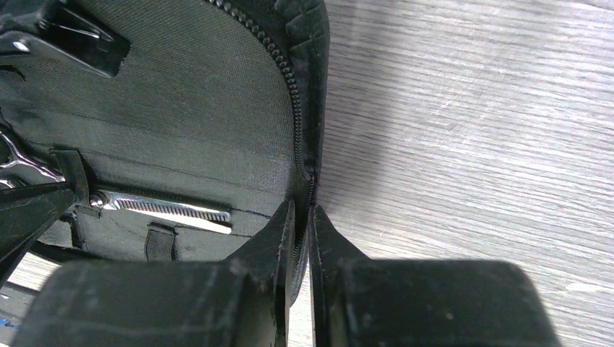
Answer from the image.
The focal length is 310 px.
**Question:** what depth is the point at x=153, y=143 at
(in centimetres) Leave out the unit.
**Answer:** 14.5

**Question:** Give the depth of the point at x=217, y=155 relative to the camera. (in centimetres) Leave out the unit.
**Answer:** 14.1

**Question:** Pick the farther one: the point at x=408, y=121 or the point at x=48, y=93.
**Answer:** point at x=48, y=93

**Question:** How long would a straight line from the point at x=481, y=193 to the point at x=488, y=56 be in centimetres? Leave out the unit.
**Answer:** 5.5

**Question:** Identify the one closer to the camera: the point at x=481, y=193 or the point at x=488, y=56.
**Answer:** point at x=488, y=56

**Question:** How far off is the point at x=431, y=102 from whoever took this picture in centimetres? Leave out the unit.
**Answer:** 11.4

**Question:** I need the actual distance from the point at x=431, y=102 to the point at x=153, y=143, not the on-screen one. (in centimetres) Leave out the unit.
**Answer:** 12.2

